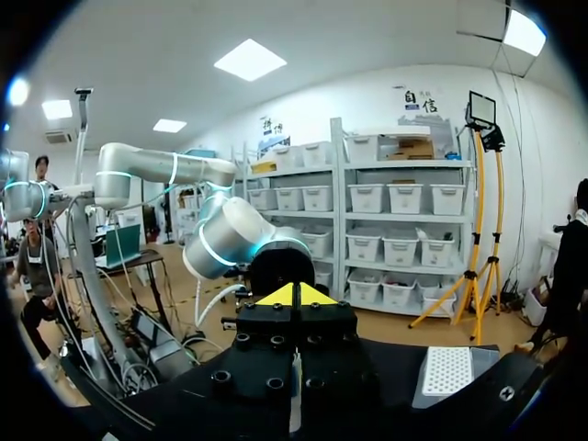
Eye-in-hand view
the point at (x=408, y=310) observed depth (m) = 1.3
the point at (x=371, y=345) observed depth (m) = 0.4
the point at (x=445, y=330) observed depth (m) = 1.1
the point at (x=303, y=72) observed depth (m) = 1.9
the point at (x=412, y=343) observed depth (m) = 1.1
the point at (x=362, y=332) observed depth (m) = 1.3
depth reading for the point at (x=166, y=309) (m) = 1.6
